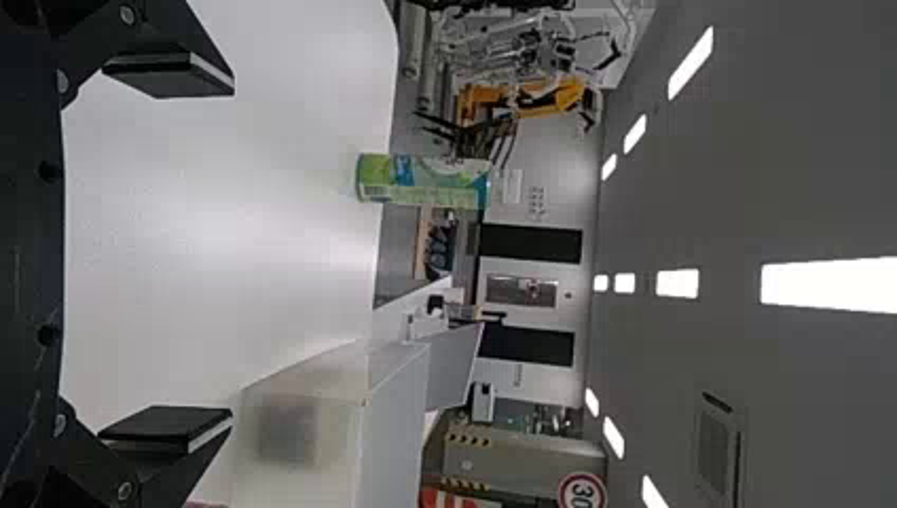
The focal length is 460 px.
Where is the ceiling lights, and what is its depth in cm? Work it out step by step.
Position in the image: (828, 284)
Edge pixels: (828, 261), (828, 307)
Apparent size = 307 - 261 = 46 px
True size: about 25.7 cm
Distance = focal length * true size / apparent size = 460 * 25.7 / 46 = 257.0 cm
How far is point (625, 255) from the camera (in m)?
7.53
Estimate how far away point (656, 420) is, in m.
5.19
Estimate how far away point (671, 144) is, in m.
5.68
